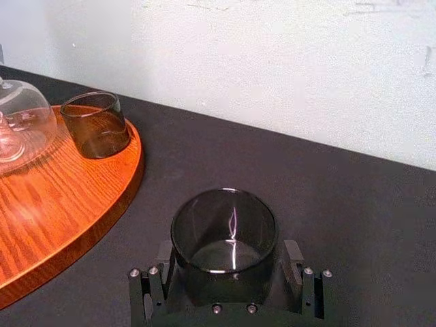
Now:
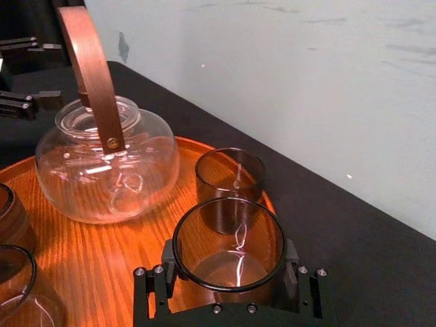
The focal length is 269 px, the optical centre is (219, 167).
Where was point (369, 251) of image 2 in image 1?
[216, 144]
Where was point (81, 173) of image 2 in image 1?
out of view
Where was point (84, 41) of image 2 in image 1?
out of view
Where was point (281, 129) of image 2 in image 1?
[149, 82]
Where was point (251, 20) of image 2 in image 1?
out of view
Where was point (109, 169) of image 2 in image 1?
out of view
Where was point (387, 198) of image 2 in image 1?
[231, 110]
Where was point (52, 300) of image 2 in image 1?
out of view
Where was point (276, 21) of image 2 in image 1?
out of view
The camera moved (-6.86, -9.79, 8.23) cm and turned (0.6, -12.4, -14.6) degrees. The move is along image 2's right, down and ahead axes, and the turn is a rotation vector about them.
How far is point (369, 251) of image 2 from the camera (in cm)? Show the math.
In image 1: (216, 144)
Lens distortion: small
With the camera's turn undone = (216, 144) rotated by (-0.6, 12.4, 14.6) degrees = (280, 154)
Disparity in y = 154 - 251 = -97 px
Pixels from centre = 154 - 167 = -13 px
Depth = (focal length * move down - pixels from centre * move ahead) / disparity = (269 * (-9.79) - (-13) * 8.23) / (-97) = (-2633.51 - (-106.99)) / (-97) = -2526.52 / (-97) = 26.0 cm
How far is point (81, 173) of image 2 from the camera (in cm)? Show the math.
In image 1: out of view, so can't triangulate
Depth ~ 23.8 cm
